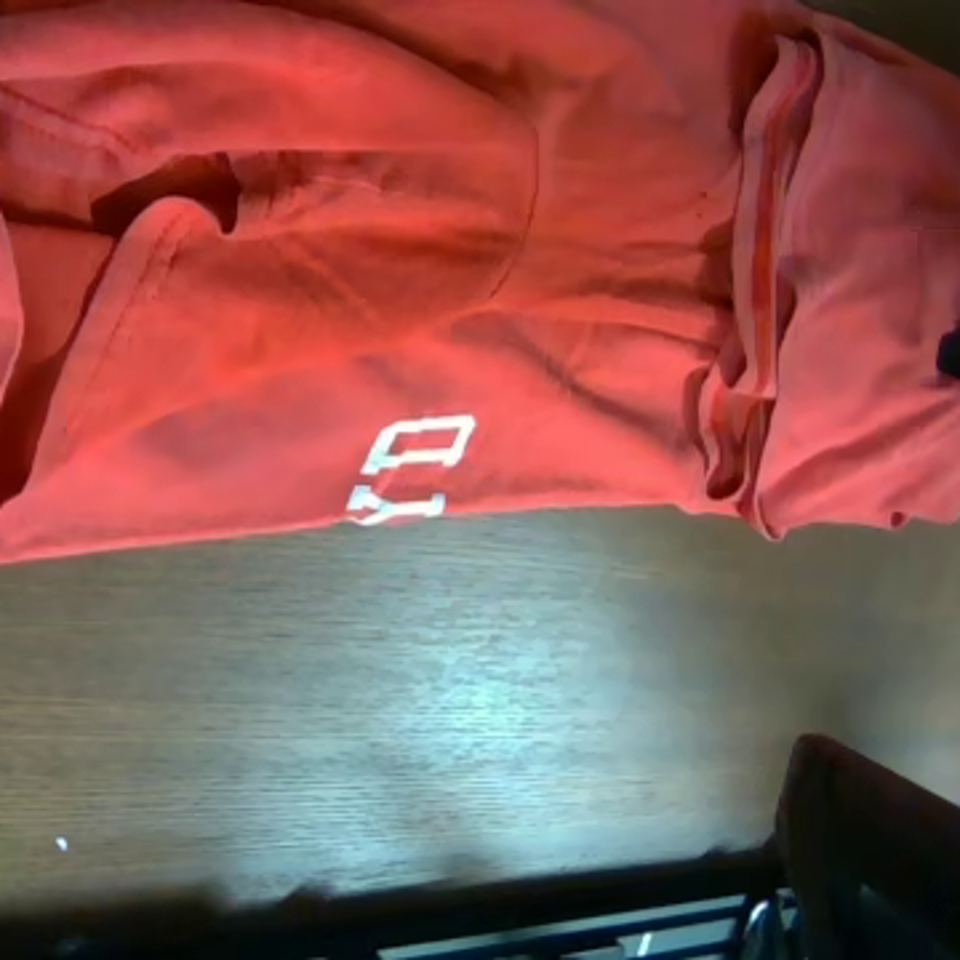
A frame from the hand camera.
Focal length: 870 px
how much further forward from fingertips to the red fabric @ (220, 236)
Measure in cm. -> 17.1
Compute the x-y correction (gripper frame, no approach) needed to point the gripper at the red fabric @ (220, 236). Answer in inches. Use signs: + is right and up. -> -1.6, 1.1
